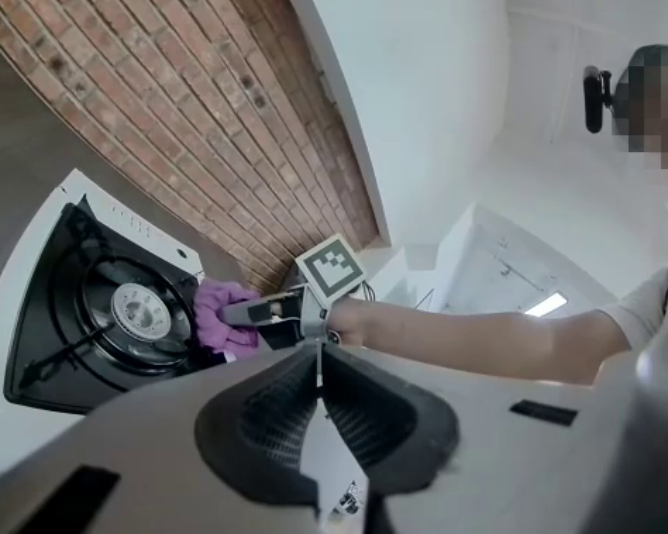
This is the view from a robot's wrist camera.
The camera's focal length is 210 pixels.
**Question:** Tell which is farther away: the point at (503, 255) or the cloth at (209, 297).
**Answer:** The point at (503, 255).

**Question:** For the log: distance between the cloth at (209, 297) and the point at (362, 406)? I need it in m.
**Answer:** 0.239 m.

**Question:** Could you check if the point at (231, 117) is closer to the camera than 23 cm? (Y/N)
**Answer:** N.

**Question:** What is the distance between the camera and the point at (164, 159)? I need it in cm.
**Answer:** 44.4 cm.

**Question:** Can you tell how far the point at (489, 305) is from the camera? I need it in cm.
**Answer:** 408.2 cm.

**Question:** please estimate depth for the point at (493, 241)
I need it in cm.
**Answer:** 271.0 cm.

